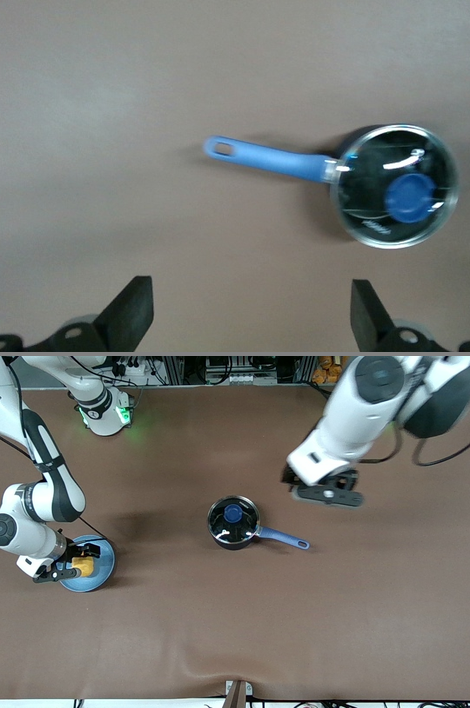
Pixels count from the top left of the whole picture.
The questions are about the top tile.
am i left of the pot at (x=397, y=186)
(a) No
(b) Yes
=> b
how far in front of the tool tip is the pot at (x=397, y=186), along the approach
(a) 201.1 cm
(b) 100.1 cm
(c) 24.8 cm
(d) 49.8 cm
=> c
